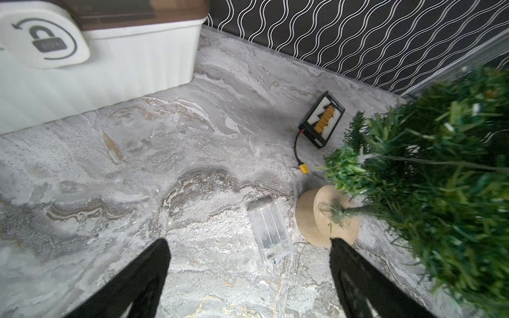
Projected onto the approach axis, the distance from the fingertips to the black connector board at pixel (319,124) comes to thirty-one centimetres.
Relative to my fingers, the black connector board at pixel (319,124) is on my right.
